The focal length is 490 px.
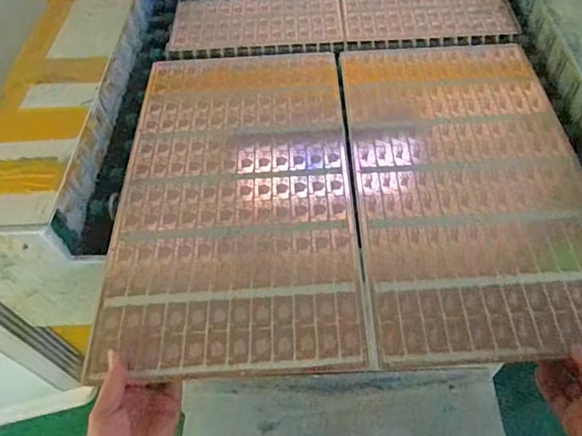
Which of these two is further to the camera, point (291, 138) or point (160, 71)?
point (160, 71)

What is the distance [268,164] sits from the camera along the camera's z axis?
67.4cm

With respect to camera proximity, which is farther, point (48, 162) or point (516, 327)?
point (48, 162)

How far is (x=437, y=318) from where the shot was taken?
54.1 centimetres

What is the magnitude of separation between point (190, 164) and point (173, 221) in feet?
0.304

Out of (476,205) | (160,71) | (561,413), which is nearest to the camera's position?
(561,413)

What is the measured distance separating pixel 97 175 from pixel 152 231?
5.75 inches

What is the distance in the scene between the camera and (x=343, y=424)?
95.5 cm

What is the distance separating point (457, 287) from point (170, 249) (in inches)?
13.46

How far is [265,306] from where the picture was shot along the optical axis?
0.565 m

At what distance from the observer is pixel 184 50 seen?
32.81 inches

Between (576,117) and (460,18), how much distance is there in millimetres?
275

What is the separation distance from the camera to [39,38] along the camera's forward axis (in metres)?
0.758

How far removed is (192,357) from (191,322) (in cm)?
3.9

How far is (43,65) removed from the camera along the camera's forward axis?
71.0 cm

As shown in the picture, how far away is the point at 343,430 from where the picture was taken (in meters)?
0.949

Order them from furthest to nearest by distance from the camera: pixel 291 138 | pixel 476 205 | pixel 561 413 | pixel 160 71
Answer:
pixel 160 71 > pixel 291 138 > pixel 476 205 > pixel 561 413

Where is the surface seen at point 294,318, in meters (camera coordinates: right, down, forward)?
(0.004, 0.110, 0.556)

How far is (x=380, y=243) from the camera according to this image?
0.597 metres

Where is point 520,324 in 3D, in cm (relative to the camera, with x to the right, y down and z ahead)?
(24.8, 11.5, 52.9)

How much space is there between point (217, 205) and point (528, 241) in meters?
0.389

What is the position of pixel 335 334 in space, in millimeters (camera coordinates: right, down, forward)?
(49, 125, 542)
